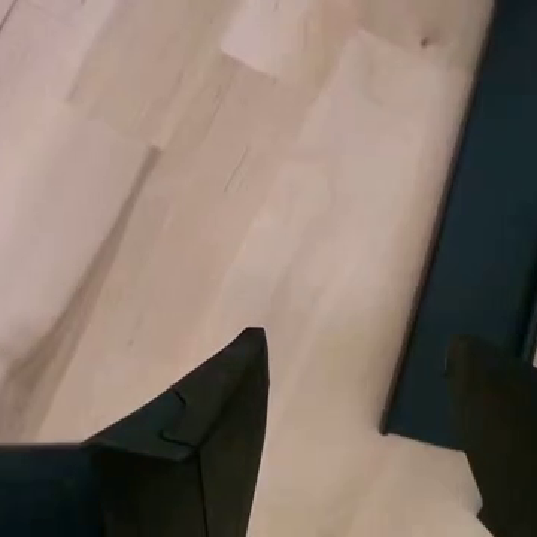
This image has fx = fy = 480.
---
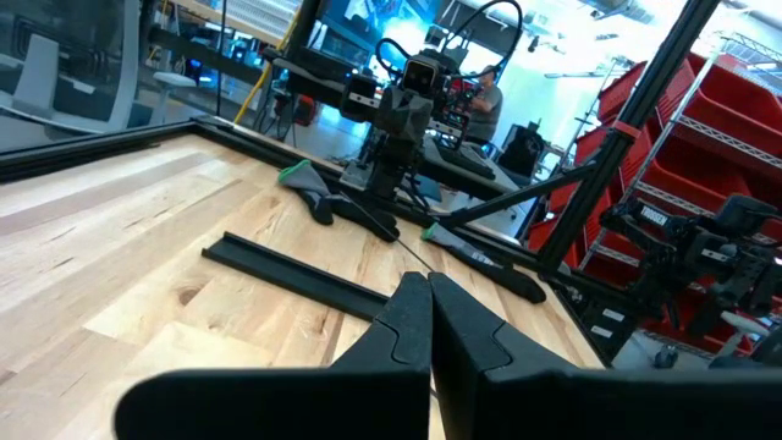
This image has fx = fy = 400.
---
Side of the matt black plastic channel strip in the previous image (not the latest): right.
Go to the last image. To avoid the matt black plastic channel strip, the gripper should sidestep right.
